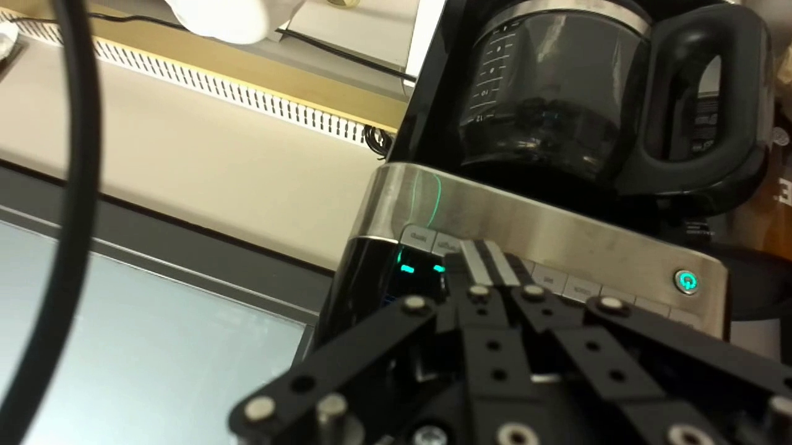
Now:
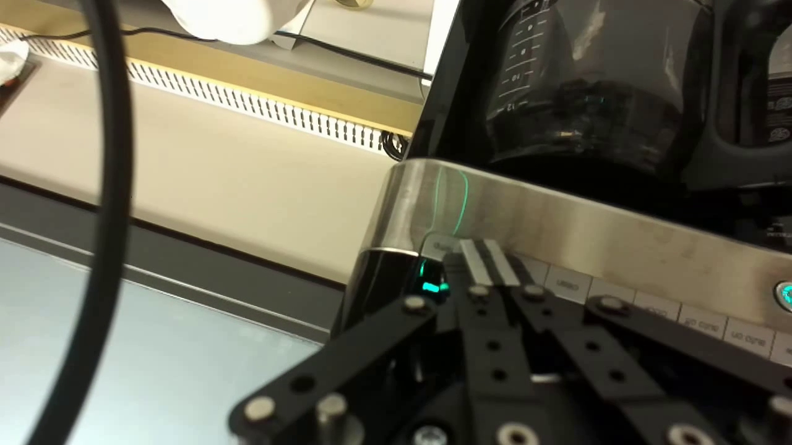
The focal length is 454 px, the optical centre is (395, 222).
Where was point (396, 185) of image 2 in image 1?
[380, 184]
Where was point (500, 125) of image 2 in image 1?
[470, 131]
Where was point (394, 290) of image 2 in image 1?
[375, 273]
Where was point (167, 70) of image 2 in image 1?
[157, 58]
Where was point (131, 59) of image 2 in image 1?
[121, 45]
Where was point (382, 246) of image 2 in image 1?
[368, 234]
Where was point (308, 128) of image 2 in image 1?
[294, 120]
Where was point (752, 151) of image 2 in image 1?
[668, 166]
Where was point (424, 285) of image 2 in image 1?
[402, 267]
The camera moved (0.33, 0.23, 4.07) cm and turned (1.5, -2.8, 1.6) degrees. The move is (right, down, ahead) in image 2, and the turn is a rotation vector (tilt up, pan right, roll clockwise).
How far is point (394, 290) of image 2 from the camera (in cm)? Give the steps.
In image 1: (375, 273)
Lens distortion: small
Corrected for the turn = (375, 273) rotated by (-1.5, 2.8, -1.6) degrees = (399, 285)
Shift in x = 399 − 394 = 5 px, too small to triangulate
Depth ≈ 17.9 cm
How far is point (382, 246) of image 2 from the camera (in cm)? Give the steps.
In image 1: (368, 234)
Lens distortion: small
Corrected for the turn = (368, 234) rotated by (-1.5, 2.8, -1.6) degrees = (391, 246)
Shift in x = 391 − 382 = 9 px, too small to triangulate
Depth ≈ 19.2 cm
